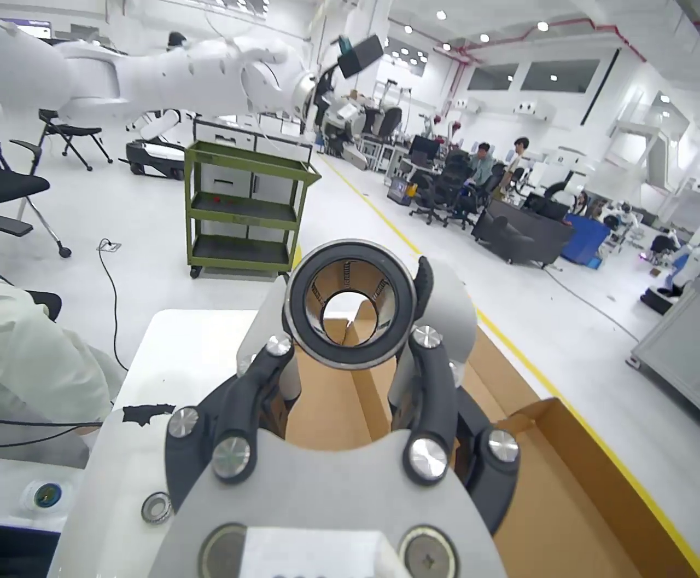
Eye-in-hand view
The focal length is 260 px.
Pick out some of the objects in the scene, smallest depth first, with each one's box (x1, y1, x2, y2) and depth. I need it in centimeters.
metal bearing ring: [284, 239, 417, 370]; 10.6 cm
brown cardboard box: [287, 306, 698, 578]; 26.0 cm
metal bearing ring: [141, 492, 172, 524]; 31.8 cm
green utility cart: [185, 141, 320, 279]; 178.9 cm
black computer monitor: [522, 193, 570, 221]; 273.2 cm
black office chair: [409, 175, 448, 226]; 353.9 cm
black computer monitor: [409, 136, 440, 162]; 385.0 cm

